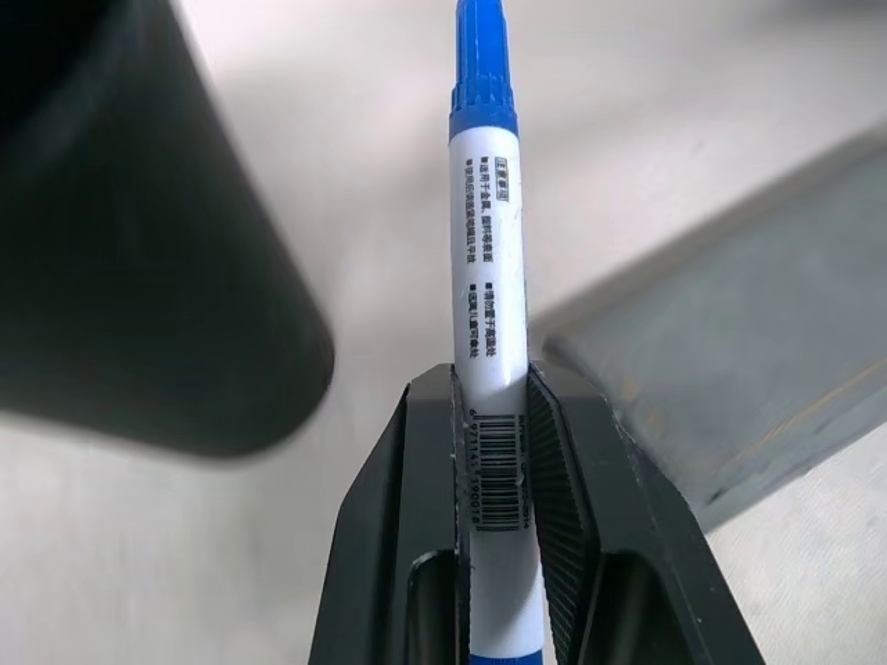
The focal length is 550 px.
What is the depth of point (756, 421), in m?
0.16
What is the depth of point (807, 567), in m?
0.14
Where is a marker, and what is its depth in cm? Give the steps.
Position in the image: (485, 151)
Edges: (455, 334), (525, 331)
Span in pixels = sqrt((525 - 455)**2 + (334 - 331)**2) = 70 px
True span ~ 1.3 cm
Distance = focal length * true span / span in pixels = 550 * 1.3 / 70 = 10.2 cm
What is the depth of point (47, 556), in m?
0.16
